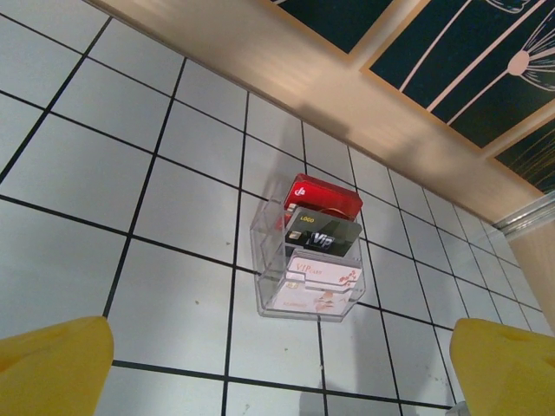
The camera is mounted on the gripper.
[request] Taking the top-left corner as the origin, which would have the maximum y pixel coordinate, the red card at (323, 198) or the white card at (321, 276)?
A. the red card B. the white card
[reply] B
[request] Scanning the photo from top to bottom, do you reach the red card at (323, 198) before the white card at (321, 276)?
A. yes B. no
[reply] A
